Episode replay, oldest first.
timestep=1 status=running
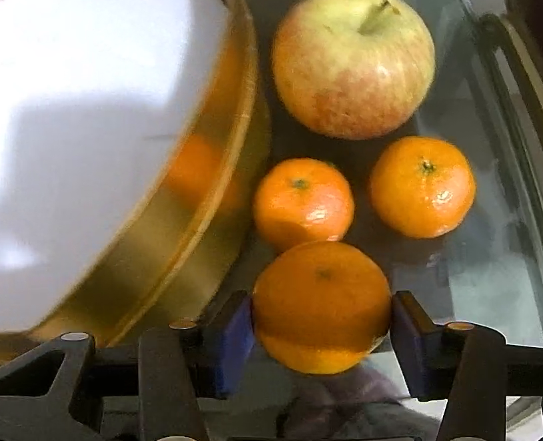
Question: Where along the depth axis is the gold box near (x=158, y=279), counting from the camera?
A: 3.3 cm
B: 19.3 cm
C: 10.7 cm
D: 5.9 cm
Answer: B

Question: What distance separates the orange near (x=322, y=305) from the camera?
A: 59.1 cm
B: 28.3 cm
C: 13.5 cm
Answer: C

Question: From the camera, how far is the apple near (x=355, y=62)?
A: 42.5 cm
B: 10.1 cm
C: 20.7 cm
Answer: C

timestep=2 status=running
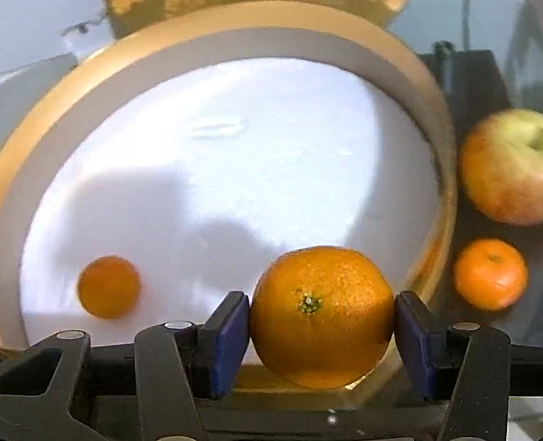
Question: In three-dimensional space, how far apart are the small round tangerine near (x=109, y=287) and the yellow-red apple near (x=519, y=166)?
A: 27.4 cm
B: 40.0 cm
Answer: A

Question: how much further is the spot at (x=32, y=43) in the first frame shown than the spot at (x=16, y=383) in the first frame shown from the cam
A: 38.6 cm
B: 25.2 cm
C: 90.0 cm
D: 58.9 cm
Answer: B

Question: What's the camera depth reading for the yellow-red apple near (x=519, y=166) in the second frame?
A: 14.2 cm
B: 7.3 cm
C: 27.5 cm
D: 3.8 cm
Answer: C

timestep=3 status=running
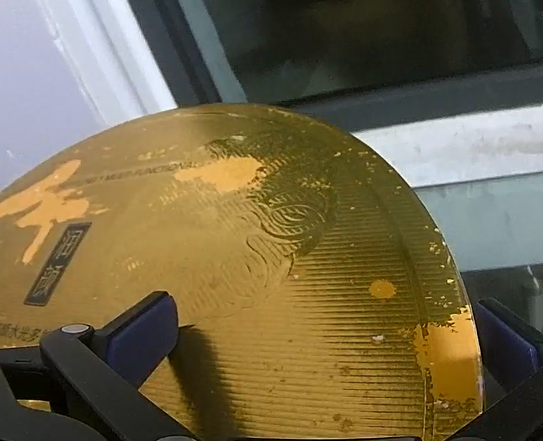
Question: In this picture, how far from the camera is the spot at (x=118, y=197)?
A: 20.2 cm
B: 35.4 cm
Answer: A

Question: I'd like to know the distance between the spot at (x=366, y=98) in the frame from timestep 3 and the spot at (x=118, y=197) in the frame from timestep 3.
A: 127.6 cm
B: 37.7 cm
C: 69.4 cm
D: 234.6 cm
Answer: B

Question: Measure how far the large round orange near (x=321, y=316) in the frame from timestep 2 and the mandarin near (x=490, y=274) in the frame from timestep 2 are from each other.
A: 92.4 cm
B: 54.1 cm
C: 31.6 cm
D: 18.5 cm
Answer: D

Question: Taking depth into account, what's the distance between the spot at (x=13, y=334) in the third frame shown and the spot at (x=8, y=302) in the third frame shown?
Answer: 2.0 cm

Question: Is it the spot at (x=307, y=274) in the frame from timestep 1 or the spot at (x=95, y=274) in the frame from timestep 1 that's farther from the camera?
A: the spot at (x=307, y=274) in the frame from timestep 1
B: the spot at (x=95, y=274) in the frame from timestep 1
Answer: B

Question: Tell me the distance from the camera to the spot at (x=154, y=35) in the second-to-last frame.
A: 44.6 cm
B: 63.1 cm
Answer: A

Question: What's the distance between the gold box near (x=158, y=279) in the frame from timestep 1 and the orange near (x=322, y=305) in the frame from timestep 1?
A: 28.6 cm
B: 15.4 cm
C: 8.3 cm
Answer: C

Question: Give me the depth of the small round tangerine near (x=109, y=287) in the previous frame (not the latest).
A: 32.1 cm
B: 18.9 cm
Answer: A

